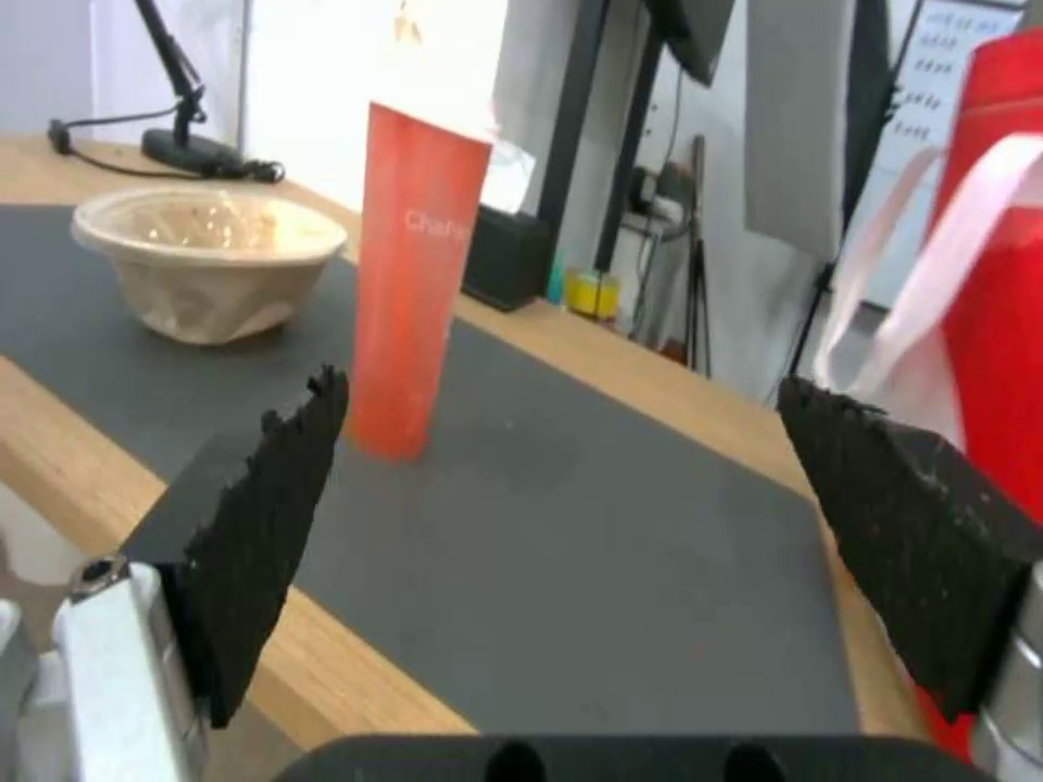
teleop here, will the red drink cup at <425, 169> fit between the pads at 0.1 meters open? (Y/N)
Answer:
Y
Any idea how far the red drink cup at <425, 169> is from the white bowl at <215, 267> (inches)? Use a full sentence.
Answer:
From the red drink cup at <425, 169> to the white bowl at <215, 267> it is 7.3 inches.
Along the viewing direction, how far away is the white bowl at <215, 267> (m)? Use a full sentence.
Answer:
Seen from the camera, the white bowl at <215, 267> lies at a depth of 0.379 meters.
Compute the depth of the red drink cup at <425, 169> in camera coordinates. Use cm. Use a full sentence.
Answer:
The z-distance from the camera to the red drink cup at <425, 169> is 30.1 centimeters.
